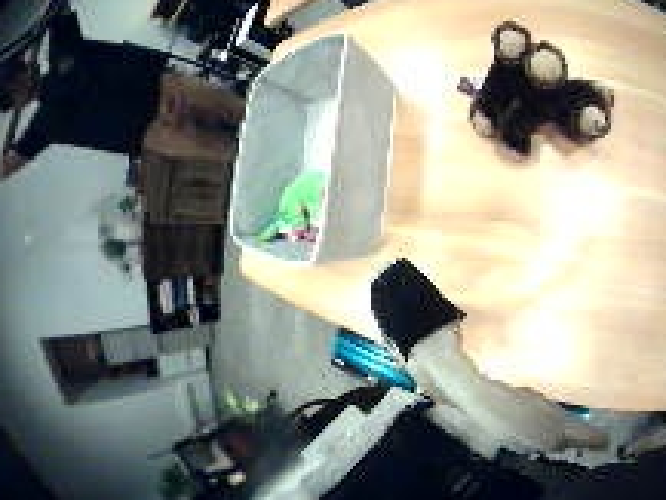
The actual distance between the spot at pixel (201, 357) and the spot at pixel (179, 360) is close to 1.1 ft.
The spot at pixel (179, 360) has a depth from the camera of 8.6 ft.
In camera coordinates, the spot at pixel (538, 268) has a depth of 0.8 ft.
